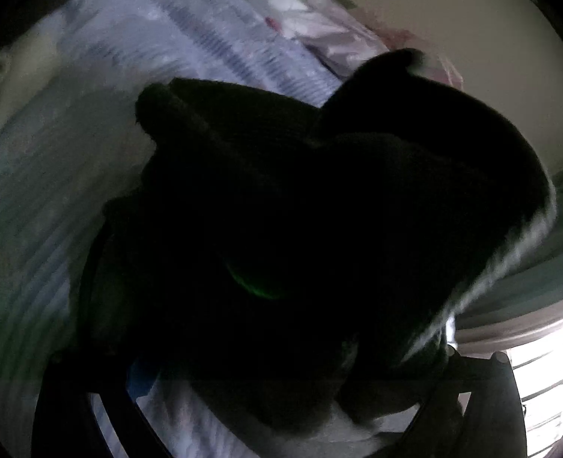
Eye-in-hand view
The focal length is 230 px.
Which of point (138, 157) and point (276, 70) is at the front, depth-wise?
1: point (276, 70)
2: point (138, 157)
2

Given point (101, 183) and point (141, 85), return the one farther from the camera.
1: point (101, 183)
2: point (141, 85)
2

Camera distance of point (128, 149)?
1: 199 millimetres
2: 96 millimetres
2

